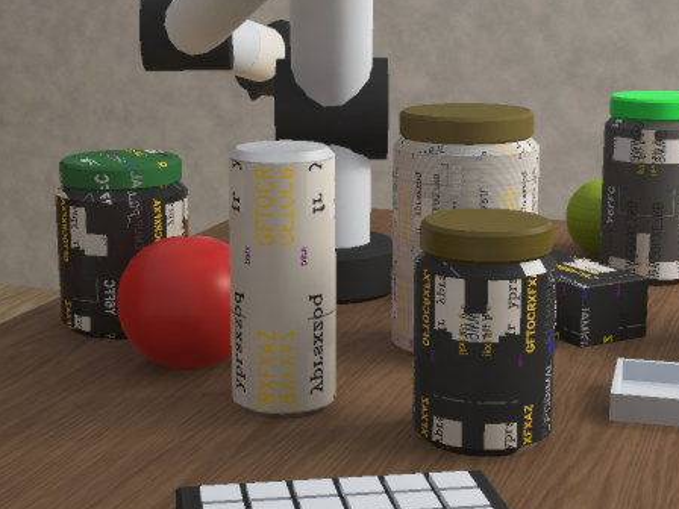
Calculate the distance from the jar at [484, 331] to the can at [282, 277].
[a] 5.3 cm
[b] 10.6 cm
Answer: b
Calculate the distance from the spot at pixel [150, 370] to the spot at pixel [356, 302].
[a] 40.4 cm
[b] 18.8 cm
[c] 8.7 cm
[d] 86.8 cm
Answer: b
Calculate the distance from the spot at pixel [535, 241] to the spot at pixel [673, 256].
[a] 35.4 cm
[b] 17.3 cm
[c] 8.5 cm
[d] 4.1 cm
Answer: a
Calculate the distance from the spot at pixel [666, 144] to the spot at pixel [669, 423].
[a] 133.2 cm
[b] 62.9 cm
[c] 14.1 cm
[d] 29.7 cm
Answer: d
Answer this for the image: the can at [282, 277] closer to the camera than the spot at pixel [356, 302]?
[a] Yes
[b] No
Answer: a
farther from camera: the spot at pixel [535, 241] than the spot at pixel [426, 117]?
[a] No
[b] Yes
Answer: a
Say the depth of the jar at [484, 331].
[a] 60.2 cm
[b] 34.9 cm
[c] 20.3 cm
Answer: a
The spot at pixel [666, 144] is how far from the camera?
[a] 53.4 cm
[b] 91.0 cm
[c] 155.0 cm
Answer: b
